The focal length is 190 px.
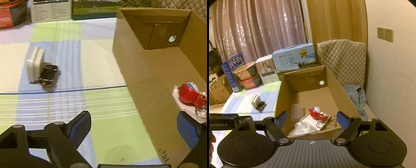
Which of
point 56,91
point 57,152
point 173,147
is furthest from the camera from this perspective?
point 56,91

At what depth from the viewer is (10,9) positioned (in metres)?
0.469

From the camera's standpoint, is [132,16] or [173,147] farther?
[132,16]

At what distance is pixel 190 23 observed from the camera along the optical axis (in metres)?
0.452

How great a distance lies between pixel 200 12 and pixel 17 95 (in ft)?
2.682

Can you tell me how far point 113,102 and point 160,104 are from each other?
13.5cm

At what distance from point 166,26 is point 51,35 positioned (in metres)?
0.326

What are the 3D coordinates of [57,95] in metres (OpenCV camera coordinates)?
(-0.097, 0.024, 0.387)

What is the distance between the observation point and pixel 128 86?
404 mm

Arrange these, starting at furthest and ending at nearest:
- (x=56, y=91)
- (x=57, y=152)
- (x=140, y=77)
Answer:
(x=56, y=91) > (x=140, y=77) > (x=57, y=152)

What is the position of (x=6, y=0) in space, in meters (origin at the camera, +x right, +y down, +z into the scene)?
(-0.290, -0.227, 0.452)

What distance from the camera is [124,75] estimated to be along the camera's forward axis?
418 millimetres

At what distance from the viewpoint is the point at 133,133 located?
341mm

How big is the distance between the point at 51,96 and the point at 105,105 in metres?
0.113

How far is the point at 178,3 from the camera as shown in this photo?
2.287ft

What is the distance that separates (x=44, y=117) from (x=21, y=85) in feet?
0.329

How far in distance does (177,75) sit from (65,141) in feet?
1.383

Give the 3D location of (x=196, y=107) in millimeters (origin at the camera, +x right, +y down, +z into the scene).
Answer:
(196, 53, 362)

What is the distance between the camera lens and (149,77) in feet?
0.958

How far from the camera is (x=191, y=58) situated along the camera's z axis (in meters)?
0.482

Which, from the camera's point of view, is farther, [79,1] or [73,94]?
[79,1]

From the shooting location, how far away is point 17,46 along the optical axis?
1.563ft

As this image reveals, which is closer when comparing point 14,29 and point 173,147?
point 173,147
